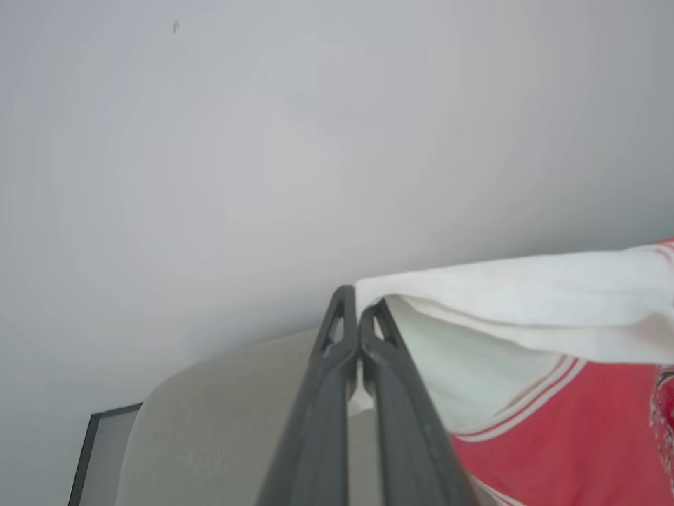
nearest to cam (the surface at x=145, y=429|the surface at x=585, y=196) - The surface at x=145, y=429
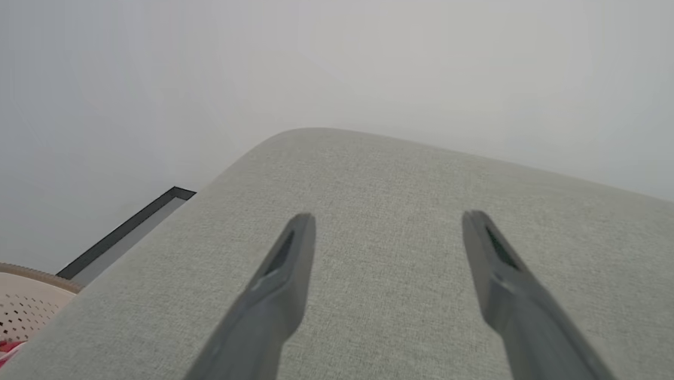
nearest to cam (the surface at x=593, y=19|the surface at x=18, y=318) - The surface at x=593, y=19
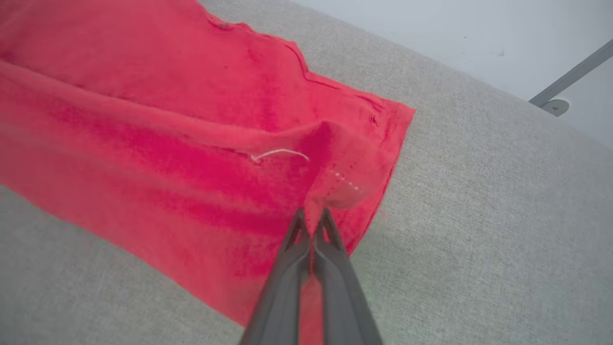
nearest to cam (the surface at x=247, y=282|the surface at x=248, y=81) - The surface at x=247, y=282
